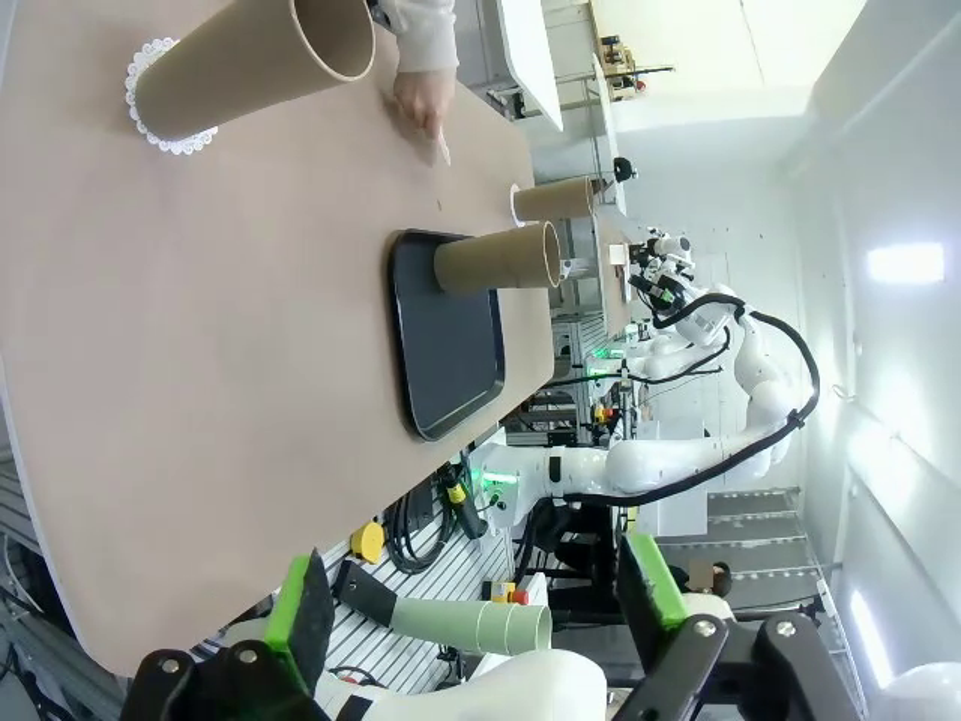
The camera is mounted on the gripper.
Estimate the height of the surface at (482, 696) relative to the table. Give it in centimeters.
15.1
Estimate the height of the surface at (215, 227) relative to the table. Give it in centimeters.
0.0
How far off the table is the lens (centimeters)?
31.8
